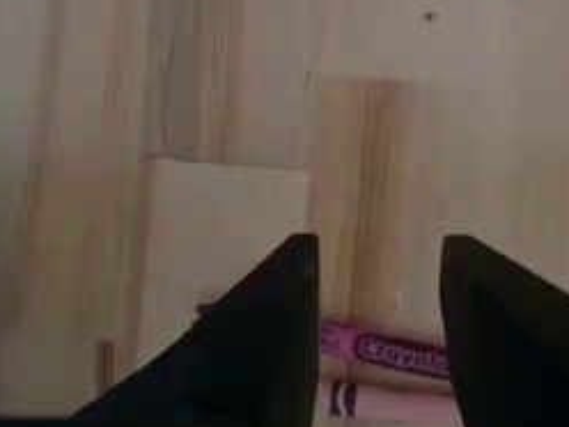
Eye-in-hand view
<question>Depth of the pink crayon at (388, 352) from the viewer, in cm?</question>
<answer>19.5 centimetres</answer>
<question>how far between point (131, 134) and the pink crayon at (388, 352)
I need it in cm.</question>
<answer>8.9 centimetres</answer>
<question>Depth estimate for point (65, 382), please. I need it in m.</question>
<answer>0.211 metres</answer>
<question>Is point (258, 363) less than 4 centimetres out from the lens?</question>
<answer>No</answer>
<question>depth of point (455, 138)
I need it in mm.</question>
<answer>190 millimetres</answer>
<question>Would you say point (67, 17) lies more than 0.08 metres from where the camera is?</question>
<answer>Yes</answer>
